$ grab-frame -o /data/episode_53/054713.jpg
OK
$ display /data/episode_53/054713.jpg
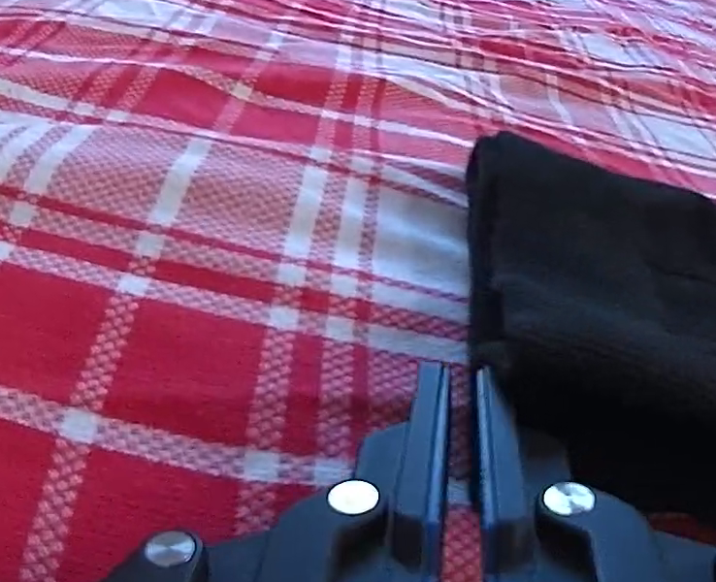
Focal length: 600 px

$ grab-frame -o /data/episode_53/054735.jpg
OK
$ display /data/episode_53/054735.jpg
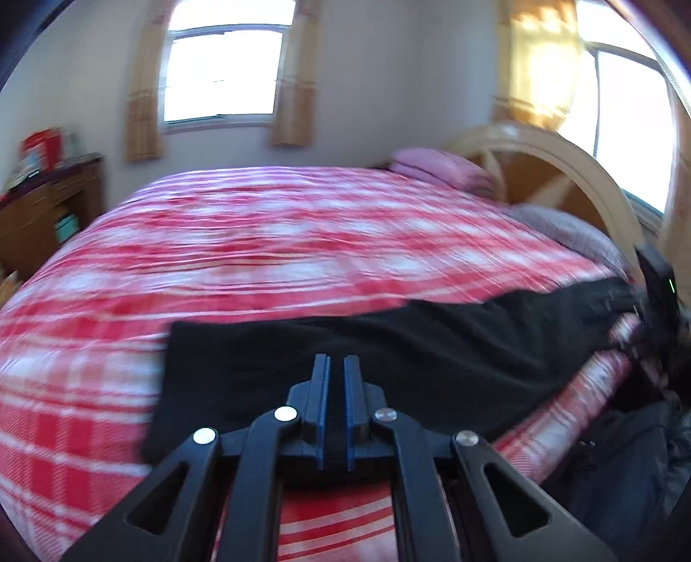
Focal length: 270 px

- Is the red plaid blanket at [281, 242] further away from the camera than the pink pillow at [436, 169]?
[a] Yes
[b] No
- [b]
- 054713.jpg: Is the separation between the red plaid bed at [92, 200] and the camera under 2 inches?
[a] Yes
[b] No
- [b]
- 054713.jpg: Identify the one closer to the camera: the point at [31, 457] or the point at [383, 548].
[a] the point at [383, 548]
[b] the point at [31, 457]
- [a]
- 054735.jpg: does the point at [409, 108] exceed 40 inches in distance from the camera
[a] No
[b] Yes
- [b]
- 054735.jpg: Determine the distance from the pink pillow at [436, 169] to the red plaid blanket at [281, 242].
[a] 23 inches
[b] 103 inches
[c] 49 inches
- [c]
